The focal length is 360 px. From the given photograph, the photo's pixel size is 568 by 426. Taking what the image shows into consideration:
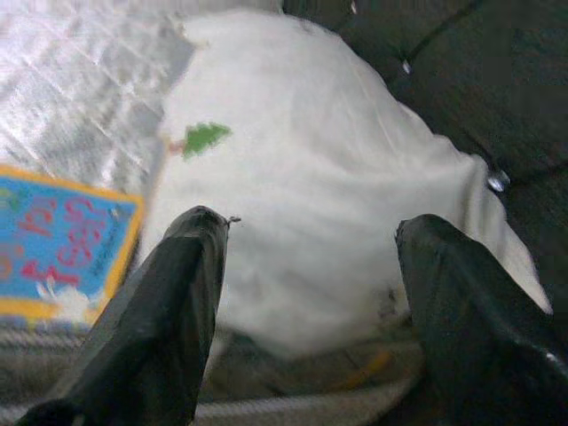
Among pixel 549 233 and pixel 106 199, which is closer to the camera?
pixel 549 233

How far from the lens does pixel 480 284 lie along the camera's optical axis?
0.218 ft

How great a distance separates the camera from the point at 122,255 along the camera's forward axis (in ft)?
1.10

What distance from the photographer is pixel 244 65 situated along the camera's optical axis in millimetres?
381

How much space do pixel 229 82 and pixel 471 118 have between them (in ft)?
0.87

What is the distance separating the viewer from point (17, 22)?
606 millimetres

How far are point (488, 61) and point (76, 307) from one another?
1.522ft

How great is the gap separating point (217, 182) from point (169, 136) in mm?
95

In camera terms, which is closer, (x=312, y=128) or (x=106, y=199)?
(x=312, y=128)

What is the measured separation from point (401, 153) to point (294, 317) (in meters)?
0.16

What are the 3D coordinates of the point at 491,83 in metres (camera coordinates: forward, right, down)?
(0.380, 0.221, -0.131)

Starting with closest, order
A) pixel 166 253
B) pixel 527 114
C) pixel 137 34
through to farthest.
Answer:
1. pixel 166 253
2. pixel 527 114
3. pixel 137 34

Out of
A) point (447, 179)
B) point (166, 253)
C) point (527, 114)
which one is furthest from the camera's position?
point (527, 114)

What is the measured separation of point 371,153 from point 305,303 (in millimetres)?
127

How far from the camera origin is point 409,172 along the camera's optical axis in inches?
11.04

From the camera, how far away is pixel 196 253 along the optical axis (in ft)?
0.24

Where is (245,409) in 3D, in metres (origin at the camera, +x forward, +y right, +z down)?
(0.319, -0.033, 0.178)

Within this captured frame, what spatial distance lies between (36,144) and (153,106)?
0.18m

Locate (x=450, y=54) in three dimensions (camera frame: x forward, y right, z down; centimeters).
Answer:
(44.3, 20.7, -18.9)

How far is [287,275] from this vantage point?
25.8cm

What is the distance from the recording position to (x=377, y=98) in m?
0.36

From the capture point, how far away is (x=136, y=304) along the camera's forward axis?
0.197 ft

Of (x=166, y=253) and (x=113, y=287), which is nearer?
(x=166, y=253)
